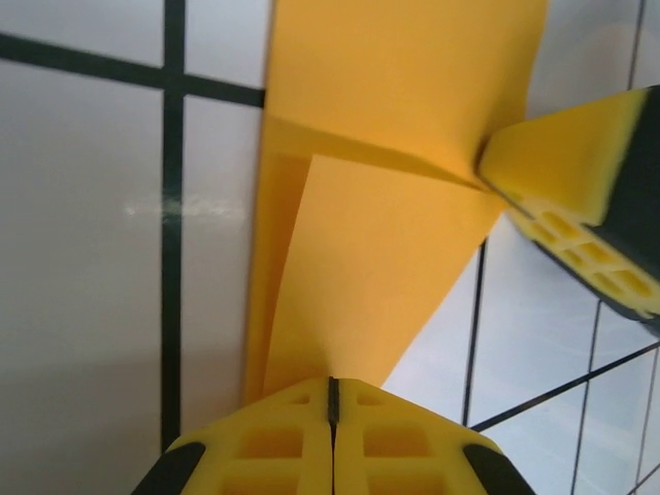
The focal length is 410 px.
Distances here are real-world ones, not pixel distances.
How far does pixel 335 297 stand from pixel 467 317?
0.187 feet

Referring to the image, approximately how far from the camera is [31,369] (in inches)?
2.65

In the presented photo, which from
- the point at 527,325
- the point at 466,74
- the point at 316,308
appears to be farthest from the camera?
the point at 527,325

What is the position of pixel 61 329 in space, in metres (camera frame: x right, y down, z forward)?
(-0.046, 0.014, 0.069)

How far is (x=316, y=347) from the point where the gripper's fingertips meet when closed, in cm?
1.3

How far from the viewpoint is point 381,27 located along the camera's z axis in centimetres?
9.9

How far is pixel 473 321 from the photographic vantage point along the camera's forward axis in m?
0.138

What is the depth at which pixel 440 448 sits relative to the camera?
6.2 cm

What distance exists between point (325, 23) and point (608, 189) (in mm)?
76

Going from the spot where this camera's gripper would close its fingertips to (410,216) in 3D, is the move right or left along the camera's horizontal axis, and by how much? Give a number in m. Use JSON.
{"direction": "right", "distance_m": 0.021}

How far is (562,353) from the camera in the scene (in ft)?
0.590

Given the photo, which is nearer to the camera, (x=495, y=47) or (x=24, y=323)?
(x=24, y=323)

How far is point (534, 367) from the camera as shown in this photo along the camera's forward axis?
0.166 metres

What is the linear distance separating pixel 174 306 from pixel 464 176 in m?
0.091

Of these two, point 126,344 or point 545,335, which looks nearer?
point 126,344

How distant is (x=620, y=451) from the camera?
0.242m

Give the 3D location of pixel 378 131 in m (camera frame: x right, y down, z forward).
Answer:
(0.013, -0.030, 0.103)

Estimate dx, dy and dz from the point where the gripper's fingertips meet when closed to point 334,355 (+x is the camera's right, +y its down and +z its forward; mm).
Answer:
(0, -8, 10)

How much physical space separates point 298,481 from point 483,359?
0.350 feet

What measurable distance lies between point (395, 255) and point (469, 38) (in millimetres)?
67

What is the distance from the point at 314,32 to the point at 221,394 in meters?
0.081

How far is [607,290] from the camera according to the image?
125mm

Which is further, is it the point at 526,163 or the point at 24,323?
the point at 526,163

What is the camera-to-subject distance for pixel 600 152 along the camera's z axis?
97 millimetres

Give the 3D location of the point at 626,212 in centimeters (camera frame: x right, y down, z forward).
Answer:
(6.9, -0.9, 9.3)

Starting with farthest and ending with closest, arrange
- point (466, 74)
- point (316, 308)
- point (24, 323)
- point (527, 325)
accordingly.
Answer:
point (527, 325), point (466, 74), point (316, 308), point (24, 323)

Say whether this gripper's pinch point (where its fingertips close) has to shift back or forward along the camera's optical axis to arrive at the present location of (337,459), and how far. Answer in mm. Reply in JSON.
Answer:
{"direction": "back", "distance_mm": 33}
